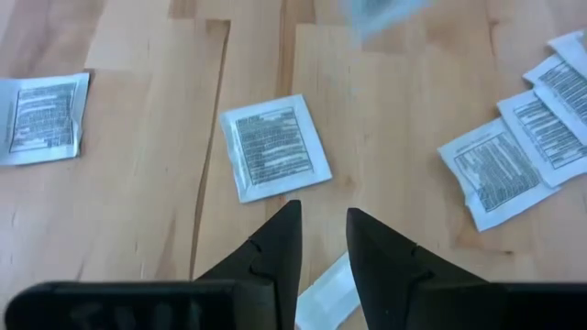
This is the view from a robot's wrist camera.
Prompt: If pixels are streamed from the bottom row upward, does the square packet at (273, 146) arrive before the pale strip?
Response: no

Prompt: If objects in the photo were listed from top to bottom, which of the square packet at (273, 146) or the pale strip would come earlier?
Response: the square packet

